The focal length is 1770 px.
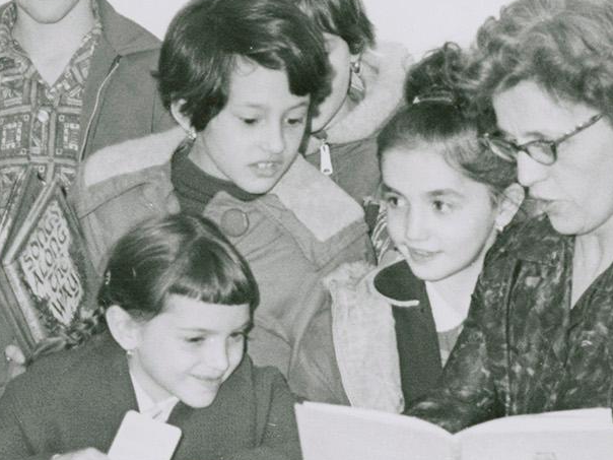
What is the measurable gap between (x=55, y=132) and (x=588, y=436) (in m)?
1.65

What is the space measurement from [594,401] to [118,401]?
0.86m

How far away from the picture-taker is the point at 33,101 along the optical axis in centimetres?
381

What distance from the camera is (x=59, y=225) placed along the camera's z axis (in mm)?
3605

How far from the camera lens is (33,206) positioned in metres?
3.60

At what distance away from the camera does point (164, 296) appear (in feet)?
10.5

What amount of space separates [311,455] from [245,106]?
92 centimetres

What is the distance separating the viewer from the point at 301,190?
3.51 m

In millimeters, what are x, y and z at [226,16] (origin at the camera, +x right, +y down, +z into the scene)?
(-158, -420, 3506)

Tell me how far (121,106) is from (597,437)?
5.26 ft

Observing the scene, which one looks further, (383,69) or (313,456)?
(383,69)

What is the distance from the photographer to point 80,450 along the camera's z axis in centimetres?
306

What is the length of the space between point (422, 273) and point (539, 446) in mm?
789

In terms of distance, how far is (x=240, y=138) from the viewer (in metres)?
3.47

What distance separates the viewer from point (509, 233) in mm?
3242

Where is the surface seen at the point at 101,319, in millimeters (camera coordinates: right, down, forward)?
(-399, 174, 3437)

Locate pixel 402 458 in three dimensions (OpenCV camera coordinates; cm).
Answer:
(14, 34, 266)

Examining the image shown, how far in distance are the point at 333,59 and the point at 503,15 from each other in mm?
556

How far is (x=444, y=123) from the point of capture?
322cm

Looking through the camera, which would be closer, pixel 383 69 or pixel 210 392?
pixel 210 392
